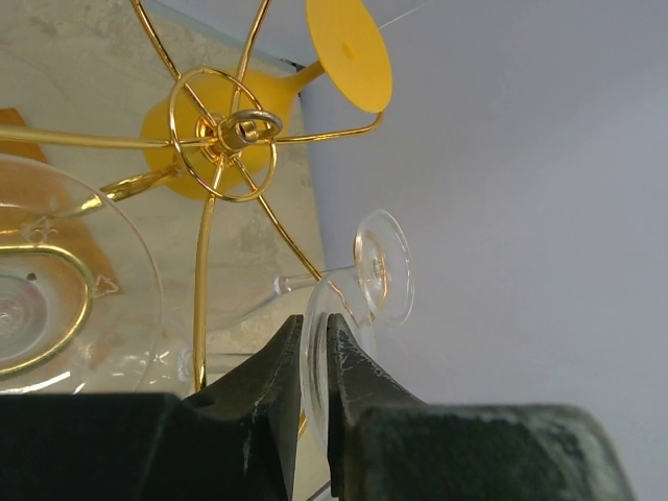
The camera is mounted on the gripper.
Depth estimate for pixel <70, 104>, please. Use cm.
Answer:
42.3 cm
How much distance separates the camera from pixel <378, 190>? Use cm.
Answer:
71.3 cm
Along the viewing direction, how far away is pixel <509, 233>? Use cm.
Answer:
59.7 cm
Give me the direct distance from pixel <70, 104> to pixel <378, 190>. Use cm.
Answer:
45.8 cm
